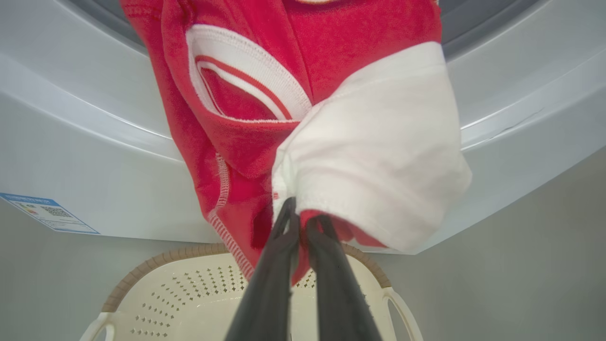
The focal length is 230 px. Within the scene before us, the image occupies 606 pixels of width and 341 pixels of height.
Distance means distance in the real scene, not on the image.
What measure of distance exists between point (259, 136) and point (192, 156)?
0.048m

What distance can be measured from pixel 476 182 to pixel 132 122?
0.307 m

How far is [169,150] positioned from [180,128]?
0.248ft

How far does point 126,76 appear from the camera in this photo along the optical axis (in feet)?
0.493

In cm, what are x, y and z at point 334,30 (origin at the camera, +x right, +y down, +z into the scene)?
(1.9, -7.6, 12.8)

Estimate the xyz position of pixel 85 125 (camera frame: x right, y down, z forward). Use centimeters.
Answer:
(-16.5, -3.2, 17.3)

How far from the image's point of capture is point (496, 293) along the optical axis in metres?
0.450

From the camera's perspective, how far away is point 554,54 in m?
0.129

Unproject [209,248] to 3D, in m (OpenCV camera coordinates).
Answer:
(-0.099, 0.089, 0.253)

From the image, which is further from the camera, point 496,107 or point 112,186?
point 112,186

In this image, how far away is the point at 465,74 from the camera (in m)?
0.145

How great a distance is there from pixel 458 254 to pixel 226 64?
573 mm

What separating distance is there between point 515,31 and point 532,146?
3.83 inches

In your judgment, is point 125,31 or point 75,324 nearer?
point 125,31

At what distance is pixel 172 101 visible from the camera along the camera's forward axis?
0.131 meters

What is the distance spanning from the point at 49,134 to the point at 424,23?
27.0 centimetres

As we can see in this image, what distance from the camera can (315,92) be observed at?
140 mm

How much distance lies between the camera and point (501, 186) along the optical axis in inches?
8.77

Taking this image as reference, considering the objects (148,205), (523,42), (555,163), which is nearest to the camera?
(523,42)

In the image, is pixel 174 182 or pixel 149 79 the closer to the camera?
pixel 149 79

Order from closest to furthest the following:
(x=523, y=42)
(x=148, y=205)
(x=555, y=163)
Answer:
(x=523, y=42) < (x=555, y=163) < (x=148, y=205)

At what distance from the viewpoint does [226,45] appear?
122 millimetres

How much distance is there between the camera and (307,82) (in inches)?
5.37
